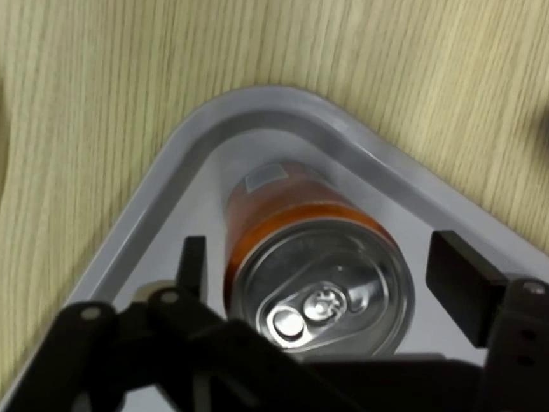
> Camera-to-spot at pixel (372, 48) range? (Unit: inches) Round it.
9 inches
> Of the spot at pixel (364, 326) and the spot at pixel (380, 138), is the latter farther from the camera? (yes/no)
yes
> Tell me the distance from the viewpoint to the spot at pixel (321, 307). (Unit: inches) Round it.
6 inches
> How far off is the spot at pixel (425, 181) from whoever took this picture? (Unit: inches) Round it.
9 inches
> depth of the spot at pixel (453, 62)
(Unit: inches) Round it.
9 inches
